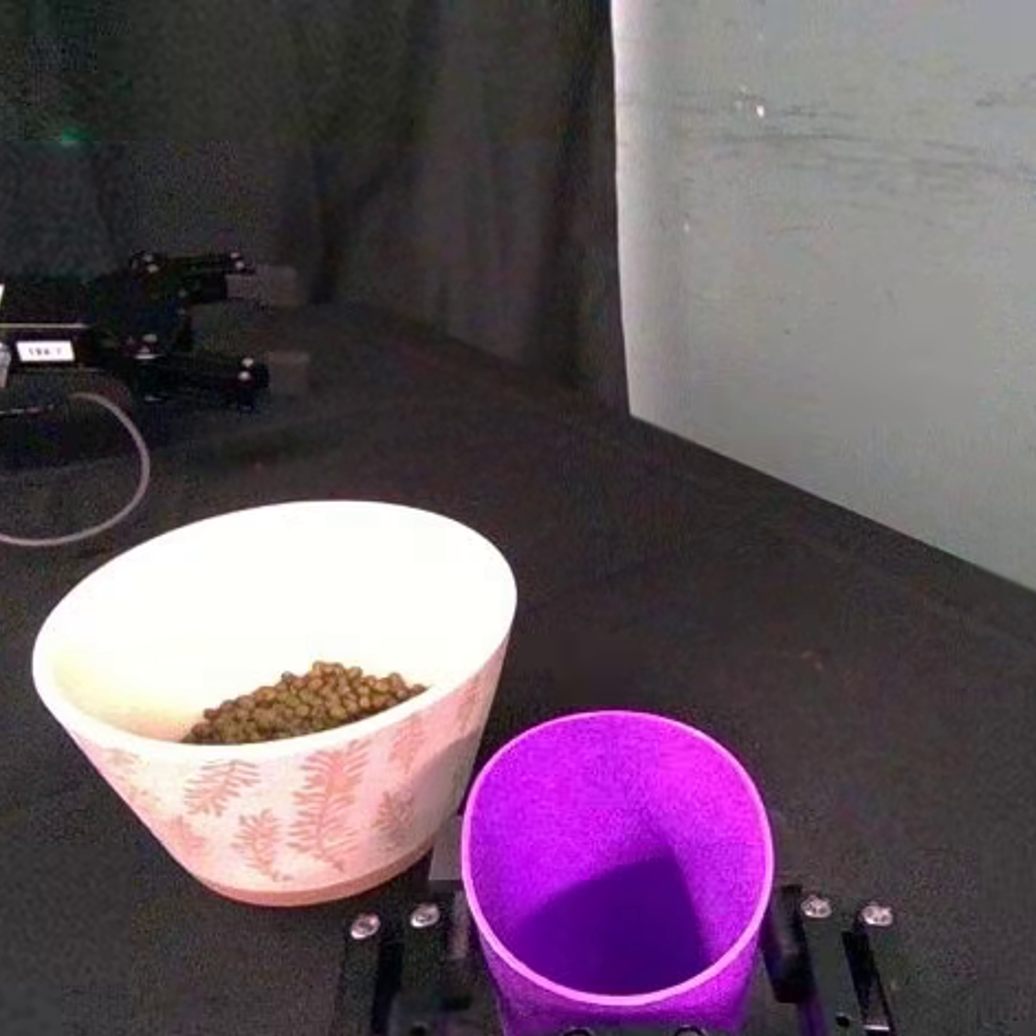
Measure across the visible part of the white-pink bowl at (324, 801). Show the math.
Actual size ≈ 12.8 cm
Edge pixels: (134, 814), (477, 535)
Size in the image = sqrt((477 - 134)^2 + (814 - 535)^2) = 442 px
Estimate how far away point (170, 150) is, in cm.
76.4
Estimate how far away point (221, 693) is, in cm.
29.8
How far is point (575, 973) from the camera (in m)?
0.17
